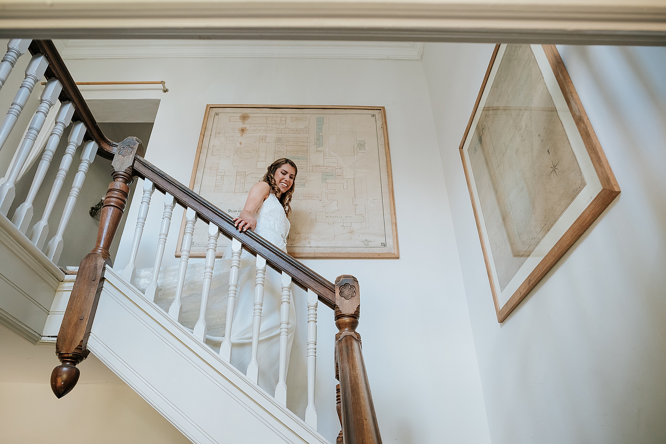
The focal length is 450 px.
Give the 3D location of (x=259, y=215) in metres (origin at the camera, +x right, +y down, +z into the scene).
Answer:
(-0.44, -0.04, 2.69)

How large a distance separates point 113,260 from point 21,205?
6.84ft

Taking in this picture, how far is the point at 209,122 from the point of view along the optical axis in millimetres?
3896

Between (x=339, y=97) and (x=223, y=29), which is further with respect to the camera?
(x=339, y=97)

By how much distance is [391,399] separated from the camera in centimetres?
278

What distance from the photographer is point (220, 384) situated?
1820mm

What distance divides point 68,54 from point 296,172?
2.98 metres

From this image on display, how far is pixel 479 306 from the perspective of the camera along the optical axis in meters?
2.87

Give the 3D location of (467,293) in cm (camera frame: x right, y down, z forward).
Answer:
(93, 49, 311)

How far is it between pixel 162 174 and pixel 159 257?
1.42 feet

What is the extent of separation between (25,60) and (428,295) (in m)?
4.14

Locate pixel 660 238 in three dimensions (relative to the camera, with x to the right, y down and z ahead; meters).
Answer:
(0.94, 0.05, 1.29)

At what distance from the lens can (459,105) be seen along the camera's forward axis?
3266 mm

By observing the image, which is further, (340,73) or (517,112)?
(340,73)

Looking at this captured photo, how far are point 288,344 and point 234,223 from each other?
713 mm

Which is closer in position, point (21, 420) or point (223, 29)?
point (223, 29)

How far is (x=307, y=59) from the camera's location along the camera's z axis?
4.37m

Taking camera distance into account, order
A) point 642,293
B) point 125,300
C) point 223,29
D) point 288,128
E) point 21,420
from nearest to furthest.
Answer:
1. point 223,29
2. point 642,293
3. point 125,300
4. point 21,420
5. point 288,128

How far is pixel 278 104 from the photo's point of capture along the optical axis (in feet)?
13.3

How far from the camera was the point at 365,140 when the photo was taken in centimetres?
382

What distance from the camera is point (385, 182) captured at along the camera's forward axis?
11.9 feet

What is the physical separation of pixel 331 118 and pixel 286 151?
54 cm

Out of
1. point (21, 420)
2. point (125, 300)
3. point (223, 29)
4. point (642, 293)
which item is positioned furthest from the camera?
point (21, 420)
